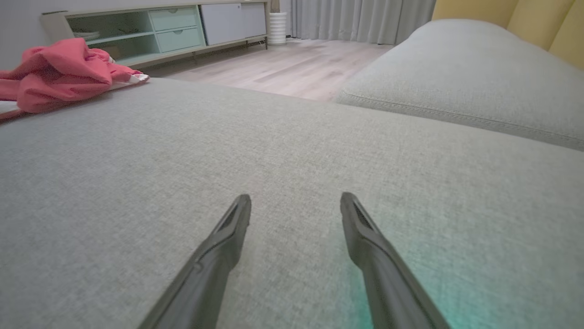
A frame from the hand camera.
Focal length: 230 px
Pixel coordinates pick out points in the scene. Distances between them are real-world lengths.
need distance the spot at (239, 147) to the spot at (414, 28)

about 3.595 m

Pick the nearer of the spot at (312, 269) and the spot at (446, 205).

the spot at (312, 269)

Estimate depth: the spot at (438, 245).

about 0.103 m

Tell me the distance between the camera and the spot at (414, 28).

about 2.774 m

